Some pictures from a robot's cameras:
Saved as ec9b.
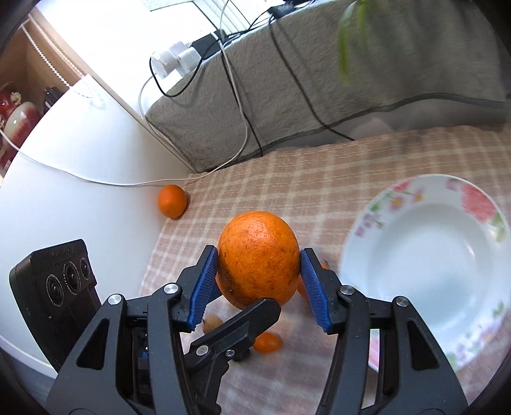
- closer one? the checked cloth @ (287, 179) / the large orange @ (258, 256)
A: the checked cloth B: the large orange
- B
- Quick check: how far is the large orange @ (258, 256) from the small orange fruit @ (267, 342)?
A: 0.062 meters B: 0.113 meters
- B
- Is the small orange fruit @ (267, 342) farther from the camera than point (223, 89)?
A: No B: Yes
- A
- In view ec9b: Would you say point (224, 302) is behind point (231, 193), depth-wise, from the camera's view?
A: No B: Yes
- A
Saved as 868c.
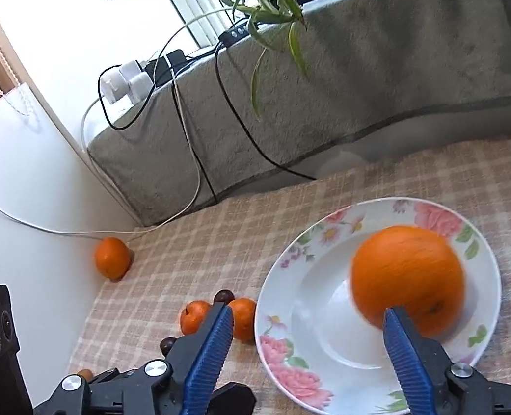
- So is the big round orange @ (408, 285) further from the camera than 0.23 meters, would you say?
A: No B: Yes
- A
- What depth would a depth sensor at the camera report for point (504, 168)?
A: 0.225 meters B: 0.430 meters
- A
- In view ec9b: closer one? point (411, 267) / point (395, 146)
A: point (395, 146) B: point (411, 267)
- B
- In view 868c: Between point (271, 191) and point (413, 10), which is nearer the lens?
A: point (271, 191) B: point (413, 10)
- B
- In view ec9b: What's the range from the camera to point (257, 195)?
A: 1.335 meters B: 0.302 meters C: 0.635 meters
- B
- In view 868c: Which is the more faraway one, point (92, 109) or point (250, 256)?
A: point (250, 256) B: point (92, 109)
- B
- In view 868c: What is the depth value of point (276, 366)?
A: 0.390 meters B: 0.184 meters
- B
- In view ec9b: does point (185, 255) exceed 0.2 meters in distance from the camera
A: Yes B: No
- A
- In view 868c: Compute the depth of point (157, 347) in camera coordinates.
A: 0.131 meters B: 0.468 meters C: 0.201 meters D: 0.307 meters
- D
